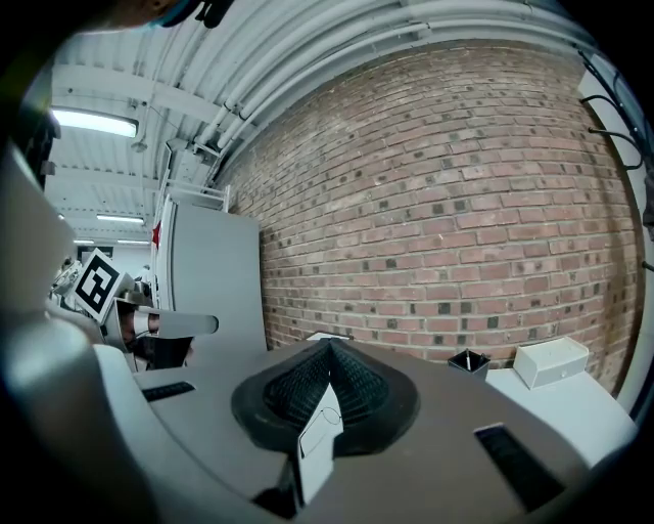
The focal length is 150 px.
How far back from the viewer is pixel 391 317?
0.565 metres

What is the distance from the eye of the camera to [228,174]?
1.535 meters

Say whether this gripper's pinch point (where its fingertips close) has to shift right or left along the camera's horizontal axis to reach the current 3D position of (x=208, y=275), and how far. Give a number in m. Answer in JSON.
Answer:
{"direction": "left", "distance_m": 0.601}

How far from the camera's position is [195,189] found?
1168 mm

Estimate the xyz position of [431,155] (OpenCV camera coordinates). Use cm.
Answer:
(40.3, -42.7, 47.1)

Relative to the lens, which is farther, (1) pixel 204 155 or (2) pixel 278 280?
(1) pixel 204 155

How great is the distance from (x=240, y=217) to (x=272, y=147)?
0.694 metres

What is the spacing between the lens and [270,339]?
3.240 feet

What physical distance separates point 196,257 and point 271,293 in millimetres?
498

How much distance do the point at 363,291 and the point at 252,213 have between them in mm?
1038

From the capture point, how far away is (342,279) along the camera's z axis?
0.688 metres

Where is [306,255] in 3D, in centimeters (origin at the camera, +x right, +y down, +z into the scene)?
(-12.6, -3.9, 80.7)

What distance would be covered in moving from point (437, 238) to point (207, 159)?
2.425 m

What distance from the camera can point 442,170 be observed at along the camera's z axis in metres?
0.456

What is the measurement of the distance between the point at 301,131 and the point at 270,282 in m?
1.059

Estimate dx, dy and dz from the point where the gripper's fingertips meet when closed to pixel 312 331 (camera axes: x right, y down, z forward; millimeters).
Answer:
(-87, 311, 674)

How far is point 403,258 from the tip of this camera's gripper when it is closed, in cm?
52.9

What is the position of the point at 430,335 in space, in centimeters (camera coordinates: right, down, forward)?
(37.3, 26.7, 48.1)

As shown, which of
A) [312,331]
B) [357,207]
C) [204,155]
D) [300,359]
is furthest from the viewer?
[204,155]

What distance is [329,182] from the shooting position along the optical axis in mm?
731

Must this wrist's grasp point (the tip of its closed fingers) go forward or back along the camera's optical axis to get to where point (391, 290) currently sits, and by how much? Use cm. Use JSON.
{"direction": "forward", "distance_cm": 46.2}

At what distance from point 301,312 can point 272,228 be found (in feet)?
1.871

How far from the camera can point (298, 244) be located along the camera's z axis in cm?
83.6

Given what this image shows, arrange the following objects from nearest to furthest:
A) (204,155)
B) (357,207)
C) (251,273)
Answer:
(357,207)
(251,273)
(204,155)

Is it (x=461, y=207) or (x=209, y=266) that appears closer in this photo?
(x=461, y=207)

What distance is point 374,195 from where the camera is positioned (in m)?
0.608

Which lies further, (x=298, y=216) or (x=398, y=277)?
(x=298, y=216)
